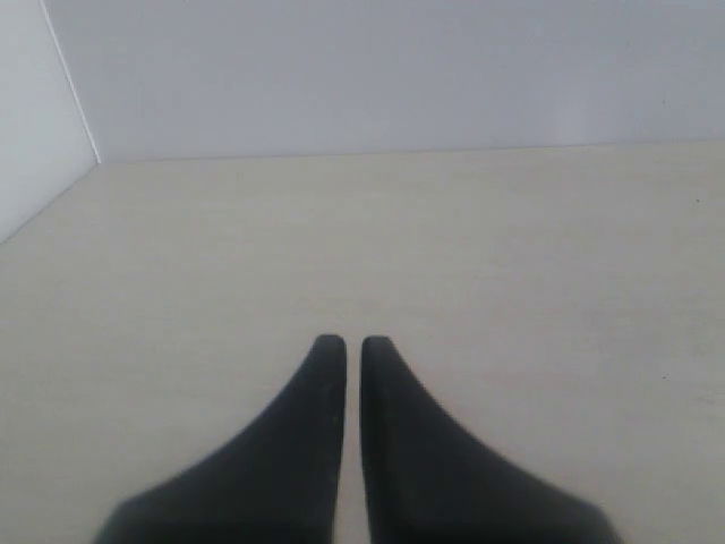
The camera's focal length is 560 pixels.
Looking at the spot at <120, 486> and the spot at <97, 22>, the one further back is the spot at <97, 22>.
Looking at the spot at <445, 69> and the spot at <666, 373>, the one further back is the spot at <445, 69>.
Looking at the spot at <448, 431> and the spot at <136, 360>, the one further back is the spot at <136, 360>.
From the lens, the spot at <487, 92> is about 62.0 centimetres away.
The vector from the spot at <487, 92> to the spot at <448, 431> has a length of 58.9 centimetres.
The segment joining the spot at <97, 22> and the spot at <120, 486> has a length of 51.2 centimetres.
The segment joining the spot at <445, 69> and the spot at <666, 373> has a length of 39.1 centimetres.
